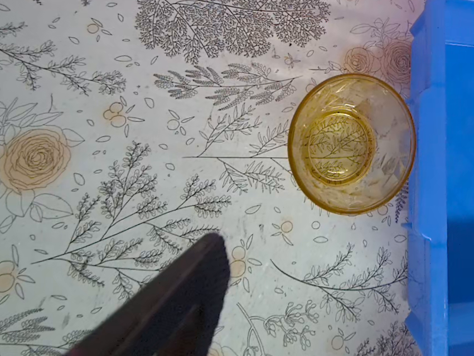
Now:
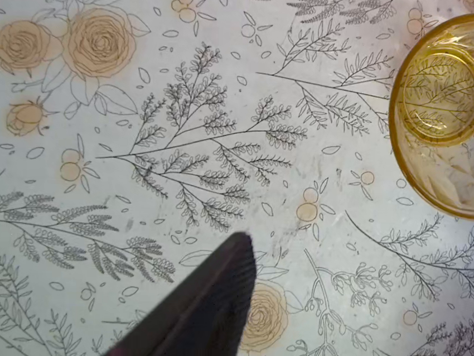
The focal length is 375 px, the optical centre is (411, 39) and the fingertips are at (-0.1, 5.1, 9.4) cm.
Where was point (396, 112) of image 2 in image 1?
[302, 166]
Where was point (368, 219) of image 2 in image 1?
[291, 262]
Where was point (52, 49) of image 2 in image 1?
out of view
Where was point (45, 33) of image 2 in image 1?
out of view
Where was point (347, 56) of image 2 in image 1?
[259, 130]
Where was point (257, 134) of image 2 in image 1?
[187, 210]
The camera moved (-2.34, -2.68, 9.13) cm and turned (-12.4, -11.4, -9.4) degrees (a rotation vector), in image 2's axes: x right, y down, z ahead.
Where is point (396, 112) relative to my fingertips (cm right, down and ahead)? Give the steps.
Match in image 1: (302, 166)
Lens distortion: small, but non-square pixels can throw off triangulation
Depth by eye ≈ 16.1 cm
Right of the camera ≈ -0.6 cm
Down from the camera ≈ 2.9 cm
From the fingertips = (right, down, depth) − fingertips = (-0.6, 2.9, 16.1) − (-0.1, 5.1, 9.4) = (-0.5, -2.2, 6.7) cm
Between the fingers? no
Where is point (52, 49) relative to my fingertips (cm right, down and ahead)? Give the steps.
Match in image 1: out of view, so can't triangulate
Depth by eye ≈ 22.2 cm
Right of the camera = (x − centre x) × depth ÷ focal length = (52 − 411) × 22.2 ÷ 375 = -21.3 cm
Down from the camera = (y − centre y) × depth ÷ focal length = (49 − 39) × 22.2 ÷ 375 = 0.6 cm
From the fingertips = (right, down, depth) − fingertips = (-21.3, 0.6, 22.2) − (-0.1, 5.1, 9.4) = (-21.2, -4.5, 12.8) cm
Between the fingers? no
